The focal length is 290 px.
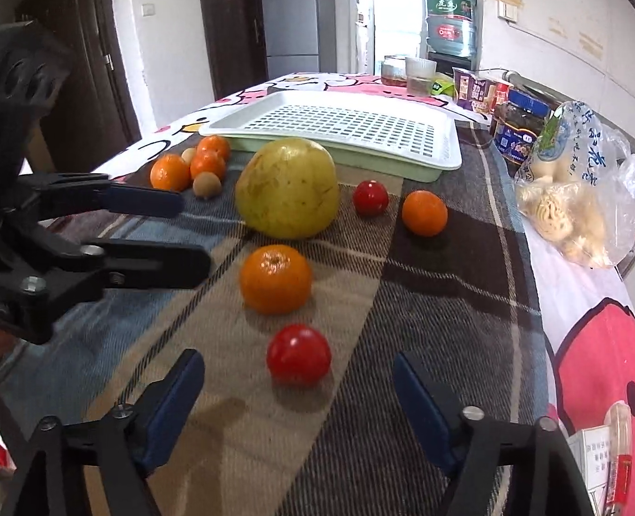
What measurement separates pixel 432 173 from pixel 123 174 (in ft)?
1.338

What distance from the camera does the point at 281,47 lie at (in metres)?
2.063

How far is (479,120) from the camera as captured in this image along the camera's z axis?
1.774 feet

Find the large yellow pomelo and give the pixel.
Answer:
(287, 188)

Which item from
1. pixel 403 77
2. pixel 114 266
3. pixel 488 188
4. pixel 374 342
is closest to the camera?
pixel 114 266

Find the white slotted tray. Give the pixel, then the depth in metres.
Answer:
[345,125], 0.388 metres

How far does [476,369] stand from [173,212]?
21.2 cm

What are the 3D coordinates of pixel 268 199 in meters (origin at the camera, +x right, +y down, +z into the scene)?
(-0.030, -0.037, 0.177)

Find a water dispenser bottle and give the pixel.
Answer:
(450, 22)

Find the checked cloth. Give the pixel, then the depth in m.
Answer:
(462, 268), 0.195 m

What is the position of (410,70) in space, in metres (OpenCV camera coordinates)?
(0.263, -0.514, 0.635)

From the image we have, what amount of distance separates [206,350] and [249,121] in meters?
0.375

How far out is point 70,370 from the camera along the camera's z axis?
4.93 inches

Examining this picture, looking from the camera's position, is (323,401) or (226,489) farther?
(323,401)

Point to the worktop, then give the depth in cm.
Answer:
(439,338), 15.3 cm

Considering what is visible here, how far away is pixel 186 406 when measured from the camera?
0.082 metres

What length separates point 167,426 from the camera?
0.066m

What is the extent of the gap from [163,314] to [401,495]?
0.557 ft

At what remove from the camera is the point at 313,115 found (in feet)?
1.396

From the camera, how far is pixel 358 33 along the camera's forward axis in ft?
8.132

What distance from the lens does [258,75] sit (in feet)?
7.469

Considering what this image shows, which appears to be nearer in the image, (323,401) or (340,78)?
(323,401)
